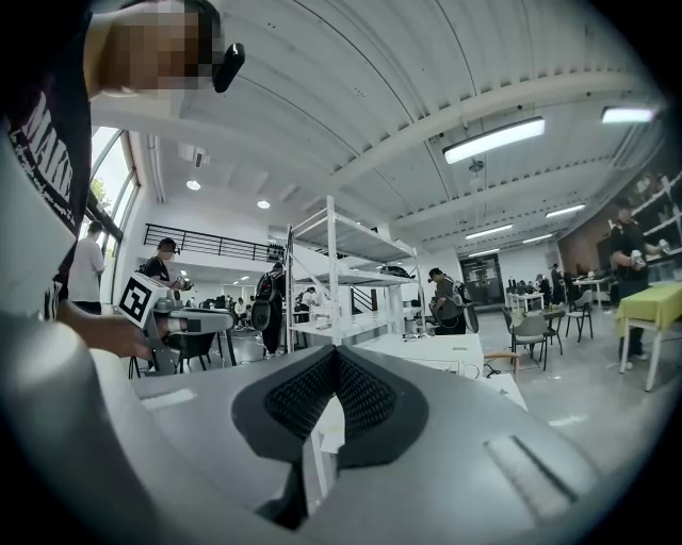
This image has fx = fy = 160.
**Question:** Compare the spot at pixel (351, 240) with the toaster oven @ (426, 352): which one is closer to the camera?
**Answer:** the toaster oven @ (426, 352)

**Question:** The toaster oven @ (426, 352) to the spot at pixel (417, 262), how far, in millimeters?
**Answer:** 2296 millimeters

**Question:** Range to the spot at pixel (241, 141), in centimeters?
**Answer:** 120.9 centimeters

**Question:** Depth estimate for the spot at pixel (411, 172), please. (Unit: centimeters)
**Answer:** 204.4 centimeters

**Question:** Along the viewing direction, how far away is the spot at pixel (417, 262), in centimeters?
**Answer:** 250.0 centimeters

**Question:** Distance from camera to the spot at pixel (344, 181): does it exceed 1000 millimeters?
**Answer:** yes

